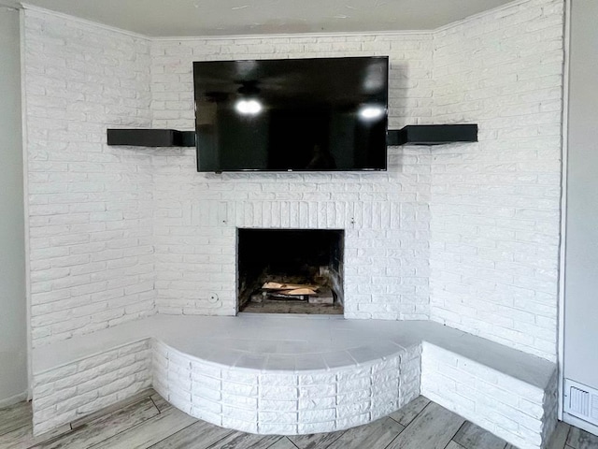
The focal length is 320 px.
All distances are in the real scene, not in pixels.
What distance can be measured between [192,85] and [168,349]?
6.13 ft

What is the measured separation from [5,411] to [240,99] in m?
2.45

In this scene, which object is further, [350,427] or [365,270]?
[365,270]

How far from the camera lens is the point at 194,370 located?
190 cm

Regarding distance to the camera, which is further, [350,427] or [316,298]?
[316,298]

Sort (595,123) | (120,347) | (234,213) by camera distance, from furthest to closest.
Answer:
1. (234,213)
2. (120,347)
3. (595,123)

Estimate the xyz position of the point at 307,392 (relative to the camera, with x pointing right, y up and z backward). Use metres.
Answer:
(0.05, -0.94, -1.78)

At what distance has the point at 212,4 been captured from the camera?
1911 millimetres

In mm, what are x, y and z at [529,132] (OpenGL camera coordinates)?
(1387, 554, -1911)

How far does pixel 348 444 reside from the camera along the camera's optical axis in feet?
5.59

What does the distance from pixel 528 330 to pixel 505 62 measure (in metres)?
1.67

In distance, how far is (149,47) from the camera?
2387 mm

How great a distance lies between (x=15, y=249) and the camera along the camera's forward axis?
78.2 inches

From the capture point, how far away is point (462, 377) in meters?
1.90

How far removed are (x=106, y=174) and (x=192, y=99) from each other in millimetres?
827

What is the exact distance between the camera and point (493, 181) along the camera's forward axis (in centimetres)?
206

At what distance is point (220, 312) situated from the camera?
247 centimetres

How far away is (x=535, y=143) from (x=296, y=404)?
2065mm

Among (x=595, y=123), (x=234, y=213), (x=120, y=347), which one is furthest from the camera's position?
(x=234, y=213)

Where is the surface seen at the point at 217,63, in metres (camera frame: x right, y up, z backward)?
(-0.56, 1.10, -2.17)

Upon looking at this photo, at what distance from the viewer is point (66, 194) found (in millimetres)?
2105

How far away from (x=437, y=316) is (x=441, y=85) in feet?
5.49

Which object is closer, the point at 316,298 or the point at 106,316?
the point at 106,316
